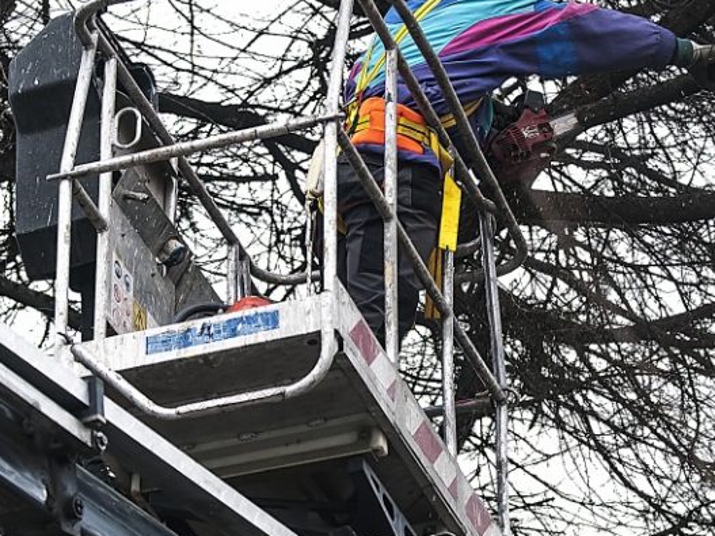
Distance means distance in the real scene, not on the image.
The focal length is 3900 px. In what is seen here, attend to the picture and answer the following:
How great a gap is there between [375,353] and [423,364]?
6.84 meters

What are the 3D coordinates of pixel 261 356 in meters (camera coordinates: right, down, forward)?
(-0.21, 0.19, 8.30)

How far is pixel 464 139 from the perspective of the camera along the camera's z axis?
10.5 metres

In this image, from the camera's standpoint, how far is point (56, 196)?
358 inches

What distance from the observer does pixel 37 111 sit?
9.53 meters

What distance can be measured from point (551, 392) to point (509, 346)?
0.27 meters

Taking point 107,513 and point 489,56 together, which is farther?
point 489,56

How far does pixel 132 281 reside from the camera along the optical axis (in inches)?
367

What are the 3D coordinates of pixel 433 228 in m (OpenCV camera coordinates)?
(0.20, -0.10, 10.33)

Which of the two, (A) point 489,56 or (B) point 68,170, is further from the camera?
(A) point 489,56

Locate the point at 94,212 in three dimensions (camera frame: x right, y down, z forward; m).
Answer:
(-0.59, -0.13, 8.81)

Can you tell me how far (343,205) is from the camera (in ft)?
33.5

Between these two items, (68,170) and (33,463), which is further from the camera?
(68,170)

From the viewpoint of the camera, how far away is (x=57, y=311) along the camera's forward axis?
8399 millimetres

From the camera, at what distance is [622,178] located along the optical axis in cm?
1527

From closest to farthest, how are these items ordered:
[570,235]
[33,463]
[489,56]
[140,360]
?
[33,463] → [140,360] → [489,56] → [570,235]

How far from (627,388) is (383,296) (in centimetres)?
495

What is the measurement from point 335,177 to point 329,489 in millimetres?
1370

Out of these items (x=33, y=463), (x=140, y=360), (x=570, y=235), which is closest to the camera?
(x=33, y=463)

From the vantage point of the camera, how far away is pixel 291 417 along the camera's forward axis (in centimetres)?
885

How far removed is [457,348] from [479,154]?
11.9 ft

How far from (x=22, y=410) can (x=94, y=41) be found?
2479 millimetres

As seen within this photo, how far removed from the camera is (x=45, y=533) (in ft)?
23.7
